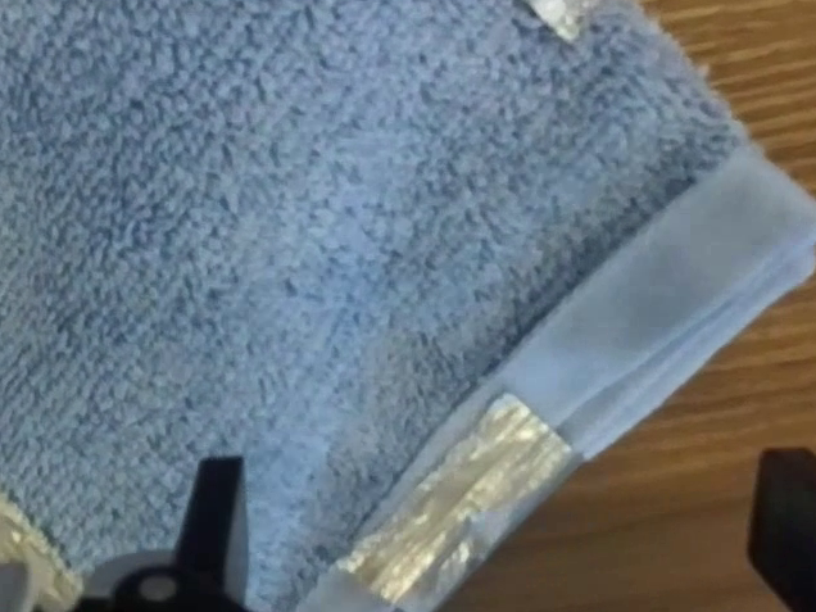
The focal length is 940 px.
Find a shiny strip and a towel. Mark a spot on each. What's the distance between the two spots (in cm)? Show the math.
Shiny strip: at (510, 463), depth ≈ 19.5 cm
Towel: at (178, 190), depth ≈ 16.7 cm
Offset across the image ≈ 8.2 cm
Depth offset = 19.5 − 16.7 = 2.8 cm
Distance = √(offset across the image² + depth offset²) = √(8.2² + 2.8²) = 8.7 cm
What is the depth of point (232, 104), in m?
0.16
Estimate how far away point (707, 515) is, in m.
0.22
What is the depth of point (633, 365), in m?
0.18
